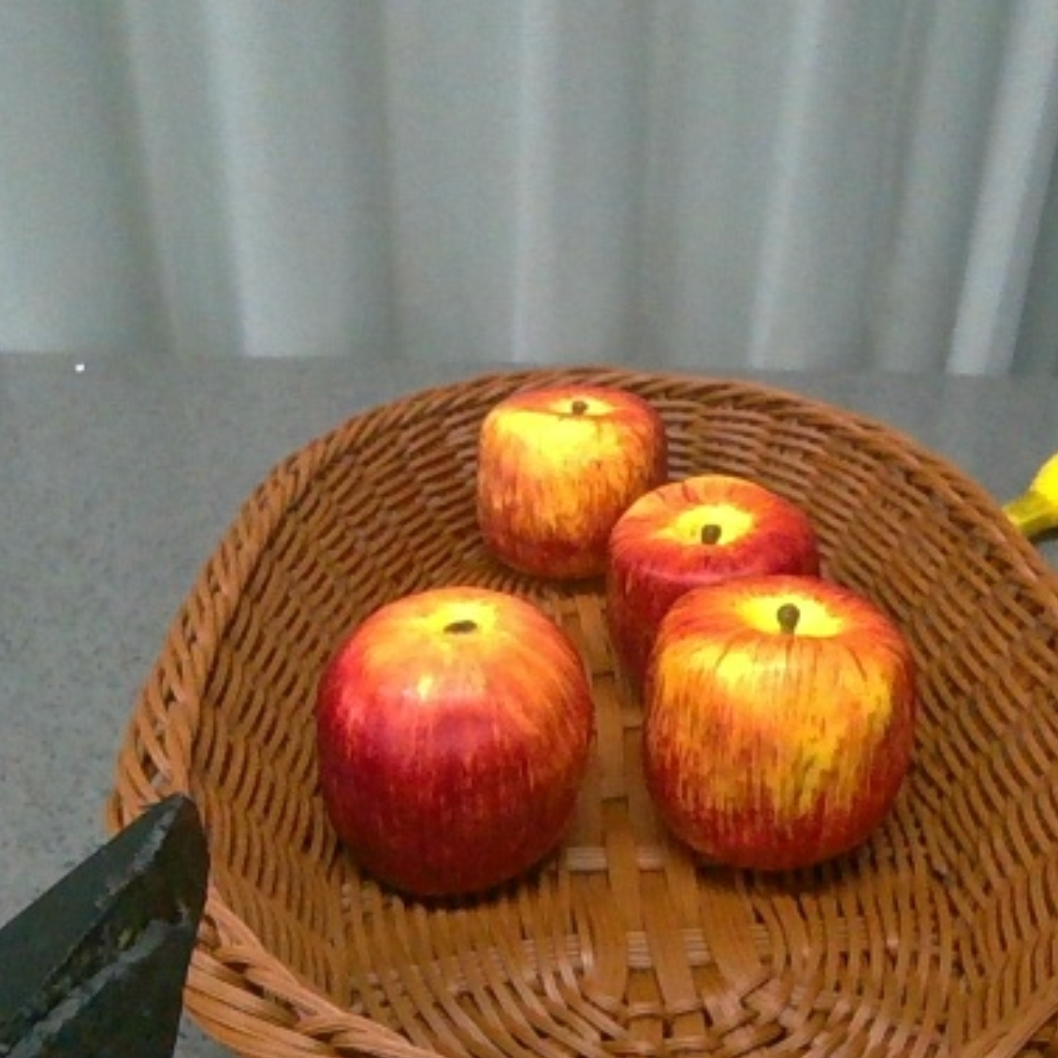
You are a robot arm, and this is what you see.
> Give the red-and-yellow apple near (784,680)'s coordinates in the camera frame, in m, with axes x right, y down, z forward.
(0.053, 0.024, 0.260)
